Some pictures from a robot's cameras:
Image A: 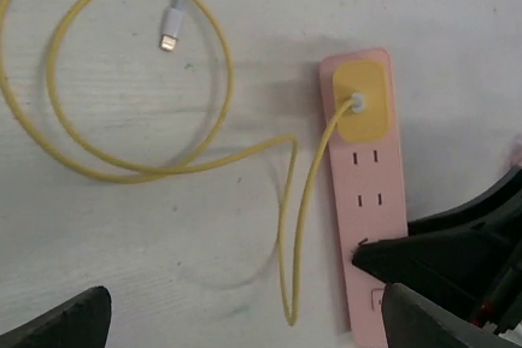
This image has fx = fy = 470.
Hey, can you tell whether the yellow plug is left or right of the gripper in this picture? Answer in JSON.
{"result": "right"}
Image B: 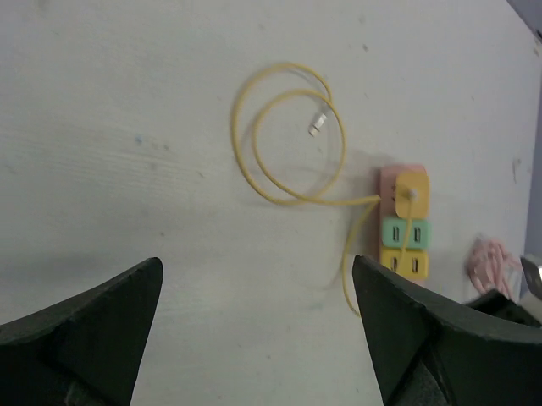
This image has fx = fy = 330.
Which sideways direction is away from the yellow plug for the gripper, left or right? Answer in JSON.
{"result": "left"}
